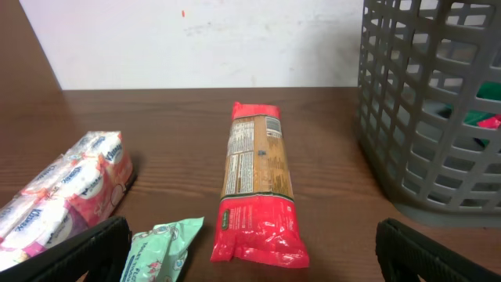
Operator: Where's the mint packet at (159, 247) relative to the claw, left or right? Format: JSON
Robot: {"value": "left"}
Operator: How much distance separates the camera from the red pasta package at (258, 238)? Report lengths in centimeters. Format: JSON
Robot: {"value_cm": 24.4}
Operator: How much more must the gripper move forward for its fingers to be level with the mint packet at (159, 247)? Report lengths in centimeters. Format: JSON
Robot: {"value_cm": 8.3}
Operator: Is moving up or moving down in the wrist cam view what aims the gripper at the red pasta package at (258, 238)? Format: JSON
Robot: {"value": "down"}
